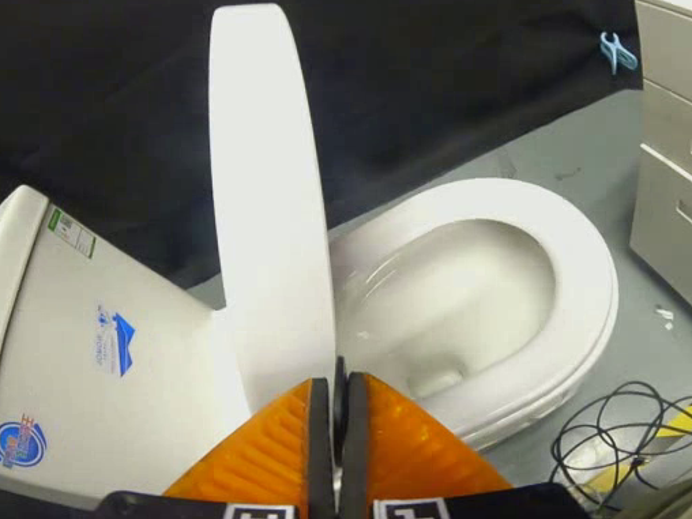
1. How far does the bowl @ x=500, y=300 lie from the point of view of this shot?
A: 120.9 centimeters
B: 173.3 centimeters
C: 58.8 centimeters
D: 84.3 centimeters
C
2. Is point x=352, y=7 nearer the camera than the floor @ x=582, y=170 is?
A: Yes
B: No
A
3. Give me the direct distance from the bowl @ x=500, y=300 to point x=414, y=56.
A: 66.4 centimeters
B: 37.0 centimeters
A
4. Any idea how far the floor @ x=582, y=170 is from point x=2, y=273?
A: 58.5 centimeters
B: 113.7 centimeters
B
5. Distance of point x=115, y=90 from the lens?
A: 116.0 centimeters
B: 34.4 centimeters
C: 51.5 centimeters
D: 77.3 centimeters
D
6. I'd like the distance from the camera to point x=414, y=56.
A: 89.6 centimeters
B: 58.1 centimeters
A
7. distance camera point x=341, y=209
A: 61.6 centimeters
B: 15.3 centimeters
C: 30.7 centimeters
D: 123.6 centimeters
D
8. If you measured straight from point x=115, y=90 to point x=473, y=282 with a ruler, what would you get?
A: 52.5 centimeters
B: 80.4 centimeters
B
